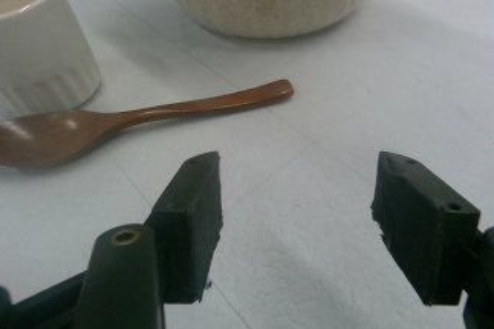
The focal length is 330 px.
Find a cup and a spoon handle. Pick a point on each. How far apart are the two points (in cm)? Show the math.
Cup: pixel (13, 31), depth ~ 16.7 cm
Spoon handle: pixel (274, 92), depth ~ 21.6 cm
Gap across the image ~ 13.5 cm
Depth gap = 21.6 - 16.7 = 4.9 cm
Total distance = sqrt(gap across the image**2 + depth gap**2) = sqrt(13.5**2 + 4.9**2) = 14.4 cm
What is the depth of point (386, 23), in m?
0.275
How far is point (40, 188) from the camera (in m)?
0.181
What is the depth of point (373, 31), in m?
0.268
